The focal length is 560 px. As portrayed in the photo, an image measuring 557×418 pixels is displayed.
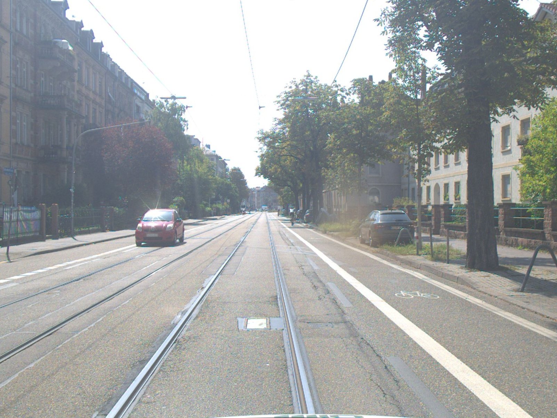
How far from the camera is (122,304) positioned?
890 centimetres

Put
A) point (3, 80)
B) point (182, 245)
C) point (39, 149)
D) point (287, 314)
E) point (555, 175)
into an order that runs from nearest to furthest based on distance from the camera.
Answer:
point (287, 314)
point (555, 175)
point (182, 245)
point (3, 80)
point (39, 149)

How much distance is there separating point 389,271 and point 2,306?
884 cm

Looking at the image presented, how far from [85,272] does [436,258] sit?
9.63 metres

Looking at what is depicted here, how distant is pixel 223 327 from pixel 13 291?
5604 millimetres

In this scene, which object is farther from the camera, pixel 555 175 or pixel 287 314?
pixel 555 175

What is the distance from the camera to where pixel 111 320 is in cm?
764

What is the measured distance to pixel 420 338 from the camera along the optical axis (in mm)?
6660

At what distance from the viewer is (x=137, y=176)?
46.1m

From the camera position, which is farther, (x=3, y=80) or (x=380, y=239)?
(x=3, y=80)

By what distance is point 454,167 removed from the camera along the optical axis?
45248 millimetres

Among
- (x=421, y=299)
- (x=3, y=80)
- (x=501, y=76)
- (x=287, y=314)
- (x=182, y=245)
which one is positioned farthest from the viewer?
(x=3, y=80)

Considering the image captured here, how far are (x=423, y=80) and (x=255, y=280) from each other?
10.4 metres

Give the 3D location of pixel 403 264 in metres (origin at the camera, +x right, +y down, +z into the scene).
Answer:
(3.74, 1.57, 16.70)

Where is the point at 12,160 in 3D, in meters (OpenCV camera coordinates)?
(-17.24, -3.01, 36.72)

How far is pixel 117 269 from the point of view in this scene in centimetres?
1441

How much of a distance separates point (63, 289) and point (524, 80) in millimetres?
10620

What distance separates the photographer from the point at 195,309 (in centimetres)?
873

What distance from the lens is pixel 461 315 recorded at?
812 centimetres

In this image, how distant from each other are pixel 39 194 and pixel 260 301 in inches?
1440

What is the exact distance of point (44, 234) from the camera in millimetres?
27293

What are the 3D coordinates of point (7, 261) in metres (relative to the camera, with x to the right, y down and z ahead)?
(-8.45, 1.57, 17.75)

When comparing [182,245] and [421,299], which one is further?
[182,245]
